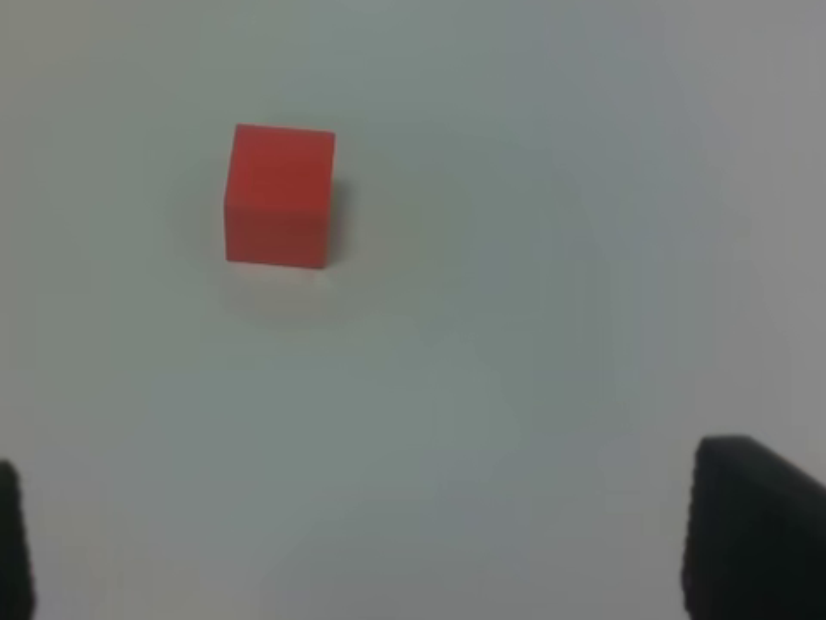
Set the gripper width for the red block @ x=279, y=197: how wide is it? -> 4.0 cm
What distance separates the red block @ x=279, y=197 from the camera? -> 39.3 cm
